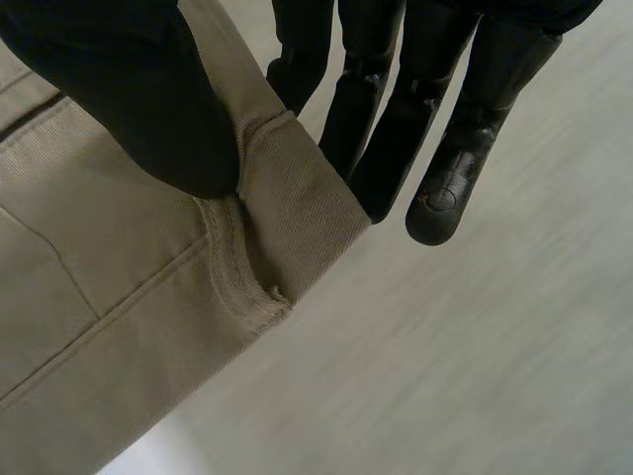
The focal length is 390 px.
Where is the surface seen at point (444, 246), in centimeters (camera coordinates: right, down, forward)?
(19.1, 1.8, 56.7)

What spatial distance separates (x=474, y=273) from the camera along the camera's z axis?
21.89 inches

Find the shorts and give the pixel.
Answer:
[149,297]

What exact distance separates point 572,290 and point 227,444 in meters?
0.529

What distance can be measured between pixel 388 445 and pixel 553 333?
275 millimetres

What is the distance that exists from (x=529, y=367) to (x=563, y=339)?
60 millimetres

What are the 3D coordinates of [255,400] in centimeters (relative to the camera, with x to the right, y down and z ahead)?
(-8.1, 23.5, 55.0)

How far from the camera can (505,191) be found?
57.4 cm

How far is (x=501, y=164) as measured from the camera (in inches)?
22.88

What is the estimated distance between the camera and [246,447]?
54.0cm

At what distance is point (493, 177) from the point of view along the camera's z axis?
1.901ft

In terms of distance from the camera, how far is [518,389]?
0.524m

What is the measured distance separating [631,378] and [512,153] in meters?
0.343

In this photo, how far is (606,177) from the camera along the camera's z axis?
0.564 metres

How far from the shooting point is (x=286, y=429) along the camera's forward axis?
21.26 inches
